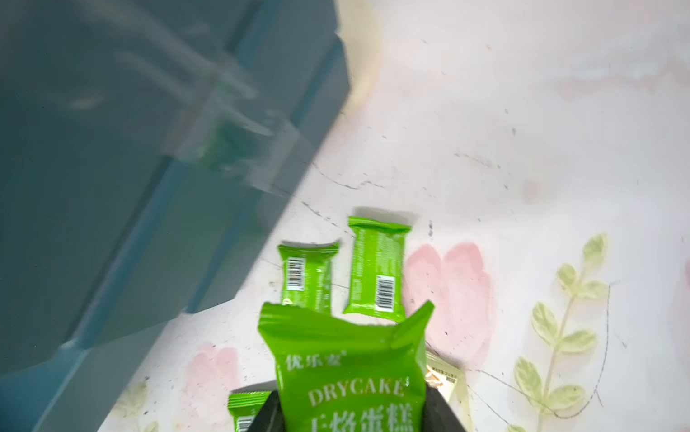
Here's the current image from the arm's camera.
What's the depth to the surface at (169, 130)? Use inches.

~4.7in

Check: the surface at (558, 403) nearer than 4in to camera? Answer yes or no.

no

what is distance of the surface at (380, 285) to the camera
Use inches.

~9.6in

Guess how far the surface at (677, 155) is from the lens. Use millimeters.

~246mm

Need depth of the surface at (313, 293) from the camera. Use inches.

~9.8in

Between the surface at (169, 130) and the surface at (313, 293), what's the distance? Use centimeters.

~16.4cm

